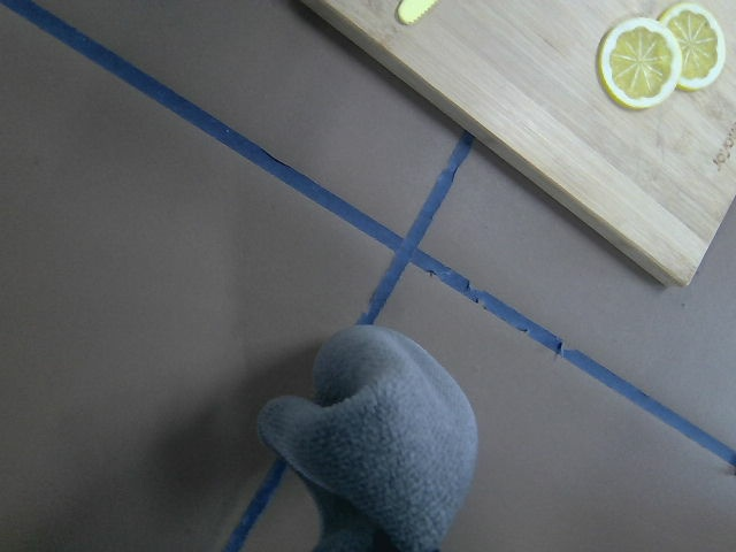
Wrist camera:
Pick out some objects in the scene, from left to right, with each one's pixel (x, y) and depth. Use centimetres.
1. lemon slice: [639, 61]; 35.3 cm
2. wooden cutting board: [659, 183]; 36.4 cm
3. lemon slice: [698, 33]; 36.8 cm

